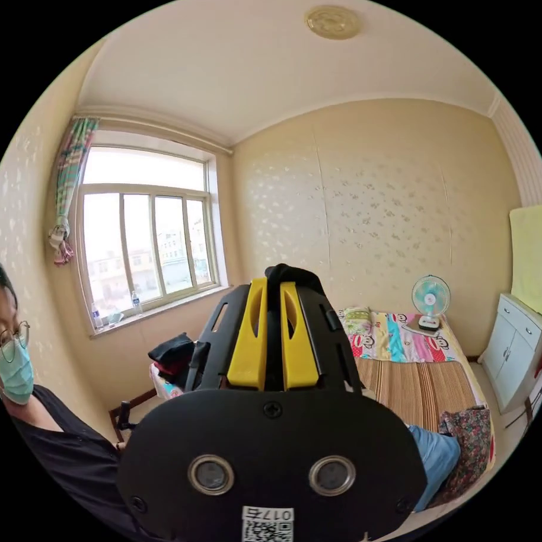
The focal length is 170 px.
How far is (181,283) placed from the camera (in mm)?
1902

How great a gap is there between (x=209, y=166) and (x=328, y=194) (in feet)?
5.954

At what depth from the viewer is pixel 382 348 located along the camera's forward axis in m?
0.961

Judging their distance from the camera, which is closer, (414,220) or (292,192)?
(414,220)

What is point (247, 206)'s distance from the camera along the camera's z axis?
2223mm

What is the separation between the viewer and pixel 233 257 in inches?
92.30

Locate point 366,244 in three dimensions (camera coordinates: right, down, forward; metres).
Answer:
(0.937, -0.276, 1.466)

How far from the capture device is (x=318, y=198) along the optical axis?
65.47 inches

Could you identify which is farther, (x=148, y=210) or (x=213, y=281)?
(x=213, y=281)

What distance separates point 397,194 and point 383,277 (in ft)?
2.659

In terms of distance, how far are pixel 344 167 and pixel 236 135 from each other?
67.37 inches

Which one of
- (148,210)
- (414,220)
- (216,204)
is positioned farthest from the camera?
(216,204)

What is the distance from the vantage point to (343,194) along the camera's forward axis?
1.503 m

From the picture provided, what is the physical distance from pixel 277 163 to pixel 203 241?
1.430m

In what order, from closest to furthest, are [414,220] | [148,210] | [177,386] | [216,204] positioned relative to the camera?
1. [177,386]
2. [414,220]
3. [148,210]
4. [216,204]

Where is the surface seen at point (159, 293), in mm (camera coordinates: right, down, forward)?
(-1277, 236, 1650)

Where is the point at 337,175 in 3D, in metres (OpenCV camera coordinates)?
(0.682, -0.999, 1.489)

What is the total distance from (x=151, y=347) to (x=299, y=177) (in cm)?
245.6

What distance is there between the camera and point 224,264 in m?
2.247

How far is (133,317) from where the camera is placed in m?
1.298

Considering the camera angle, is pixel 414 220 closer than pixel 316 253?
Yes

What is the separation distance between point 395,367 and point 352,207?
1.430 meters

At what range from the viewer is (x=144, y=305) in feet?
4.756
